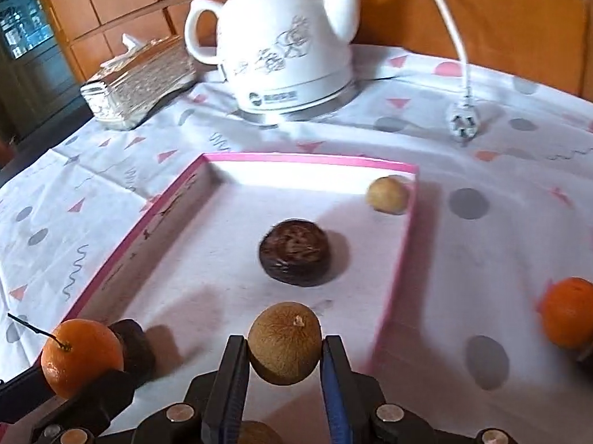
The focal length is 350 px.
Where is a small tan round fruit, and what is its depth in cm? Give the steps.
Location: (286, 338)
Edges: (284, 302), (284, 385)
Span in pixels = 385 - 302 = 83 px
Actual span: about 2.8 cm
Depth = focal length * actual span / span in pixels = 350 * 2.8 / 83 = 11.8 cm
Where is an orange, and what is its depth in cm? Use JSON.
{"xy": [81, 348], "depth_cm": 12.8}
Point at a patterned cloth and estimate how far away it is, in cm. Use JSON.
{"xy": [561, 188], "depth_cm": 21.1}
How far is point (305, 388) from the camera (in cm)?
16.9
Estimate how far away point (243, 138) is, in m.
0.35
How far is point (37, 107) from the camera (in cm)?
297.1
